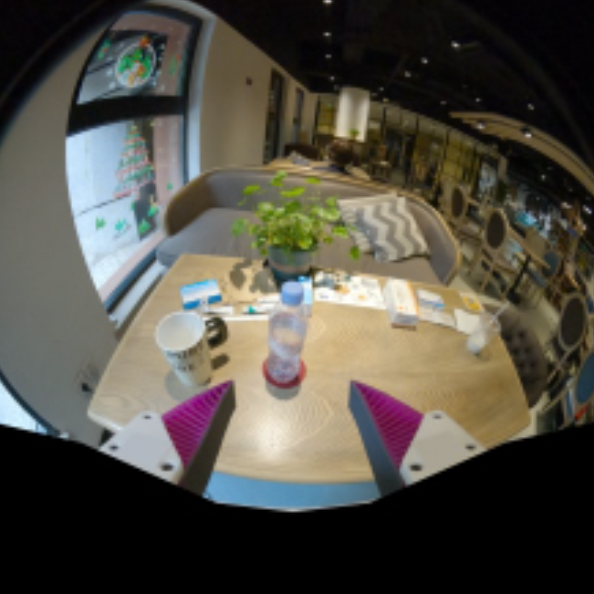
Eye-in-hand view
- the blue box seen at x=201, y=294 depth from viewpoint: 58.3 cm
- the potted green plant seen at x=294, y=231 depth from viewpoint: 59.3 cm
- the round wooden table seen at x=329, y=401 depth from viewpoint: 43.2 cm
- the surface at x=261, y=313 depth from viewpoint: 59.6 cm
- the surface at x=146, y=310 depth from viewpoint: 55.2 cm
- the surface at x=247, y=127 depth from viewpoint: 226.9 cm
